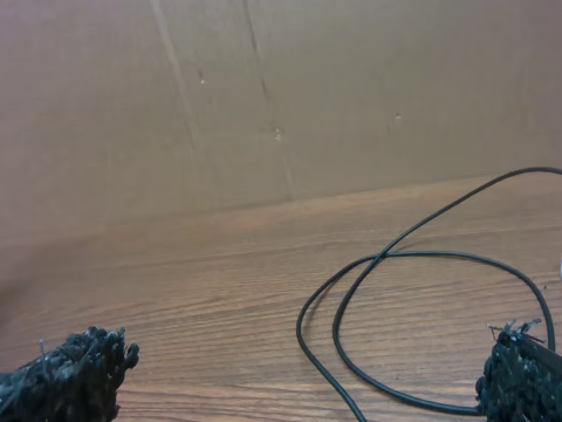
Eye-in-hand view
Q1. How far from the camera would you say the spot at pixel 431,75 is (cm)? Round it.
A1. Estimated at 53 centimetres.

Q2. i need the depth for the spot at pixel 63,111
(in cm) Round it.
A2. Estimated at 69 centimetres.

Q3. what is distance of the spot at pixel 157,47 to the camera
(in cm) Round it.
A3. Around 60 centimetres.

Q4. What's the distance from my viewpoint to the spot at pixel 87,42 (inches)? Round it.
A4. The depth is 25 inches.

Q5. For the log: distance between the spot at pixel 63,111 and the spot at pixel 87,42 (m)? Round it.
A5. Close to 0.13 metres.

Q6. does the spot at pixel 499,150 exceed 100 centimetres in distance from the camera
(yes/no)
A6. No

